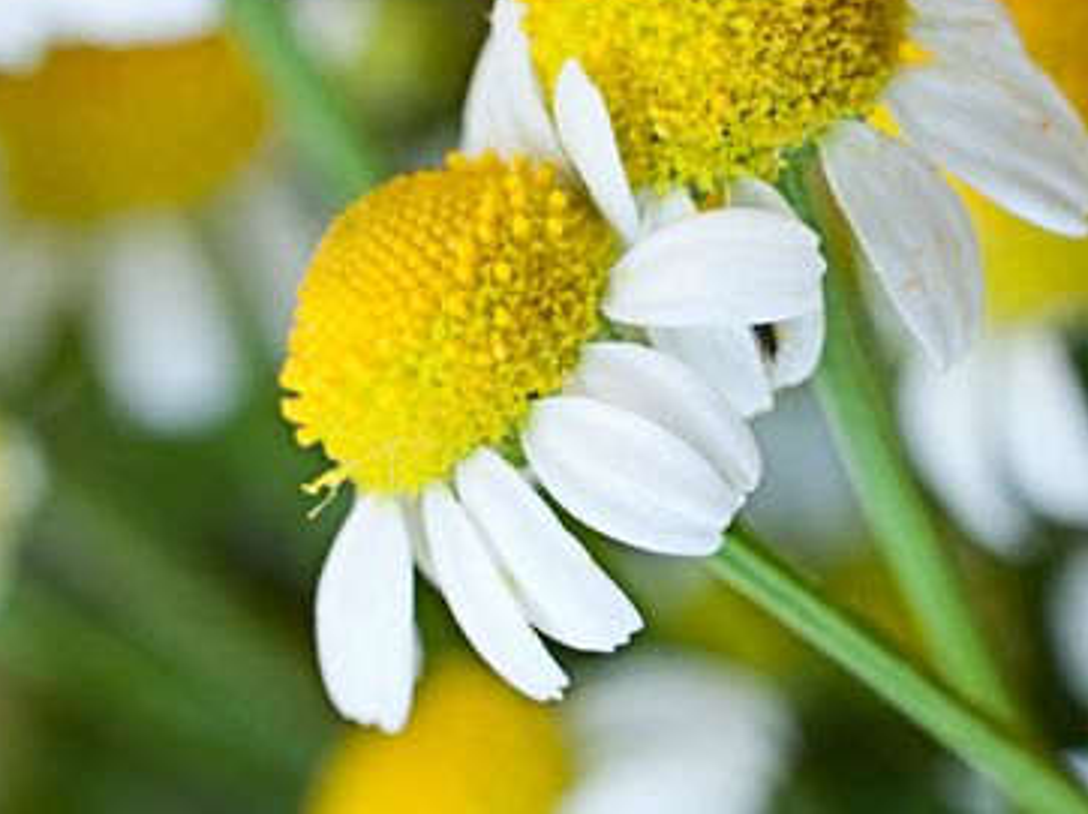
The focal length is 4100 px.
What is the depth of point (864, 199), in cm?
8.1
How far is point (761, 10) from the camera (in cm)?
8.0
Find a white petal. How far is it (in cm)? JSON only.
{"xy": [909, 235], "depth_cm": 8.1}
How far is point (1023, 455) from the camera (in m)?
0.109
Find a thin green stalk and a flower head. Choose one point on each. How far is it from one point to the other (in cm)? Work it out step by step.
Thin green stalk: at (894, 476), depth ≈ 8.3 cm
Flower head: at (527, 376), depth ≈ 8.1 cm
Difference in the image plane ≈ 0.8 cm
Depth difference = 8.3 - 8.1 = 0.2 cm
Straight-line distance = sqrt(difference in the image plane^2 + depth difference^2) = sqrt(0.8^2 + 0.2^2) = 0.8 cm
